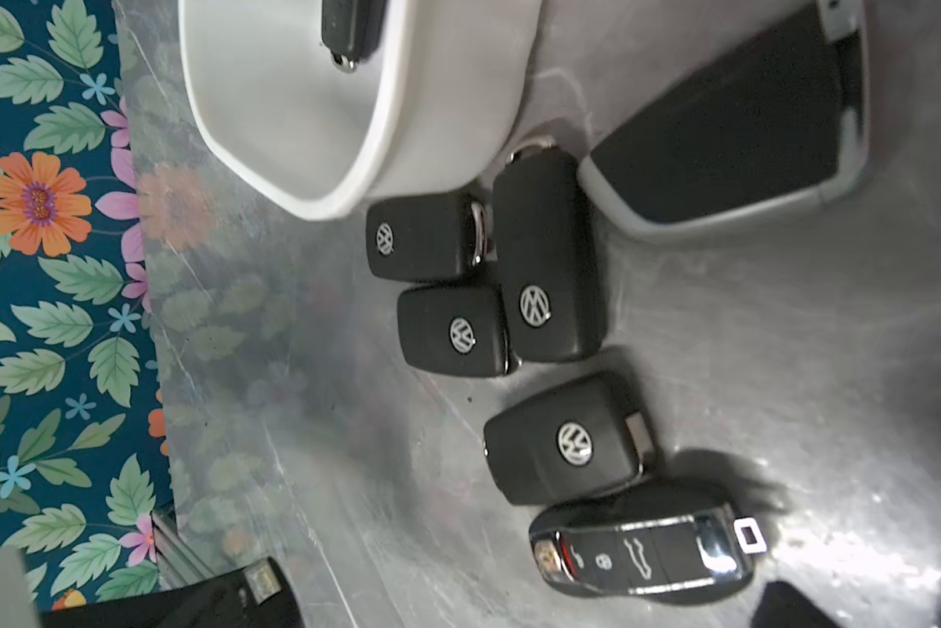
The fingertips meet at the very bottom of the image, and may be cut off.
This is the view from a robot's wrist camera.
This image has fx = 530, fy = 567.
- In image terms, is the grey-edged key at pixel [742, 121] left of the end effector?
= no
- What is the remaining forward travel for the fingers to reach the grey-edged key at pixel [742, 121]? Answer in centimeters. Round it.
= 7
